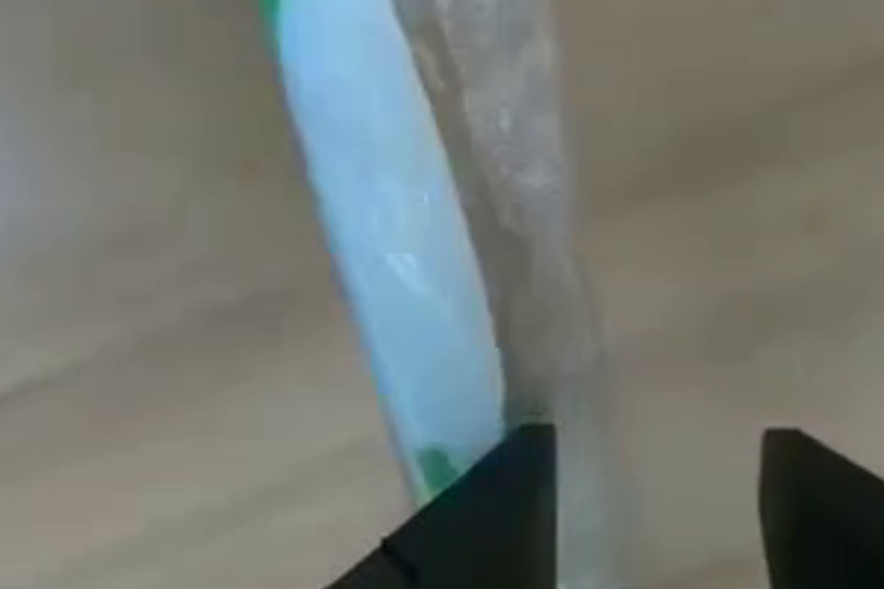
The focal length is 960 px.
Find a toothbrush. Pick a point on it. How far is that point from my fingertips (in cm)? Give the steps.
Where the fingertips would meet: at (660, 486), depth ~ 11.0 cm
Toothbrush: at (378, 169), depth ~ 8.3 cm
Forward = object depth - fingertip depth = 8.3 - 11.0 = -2.7 cm
Right of the fingertips ~ -2.7 cm
Down from the fingertips ~ -3.2 cm
Straight-line distance = sqrt(forward**2 + right**2 + down**2) = sqrt((-2.7)**2 + (-2.7)**2 + (-3.2)**2) = 5.0 cm
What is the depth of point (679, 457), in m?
0.12
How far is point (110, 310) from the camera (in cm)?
9.8
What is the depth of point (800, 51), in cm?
8.6
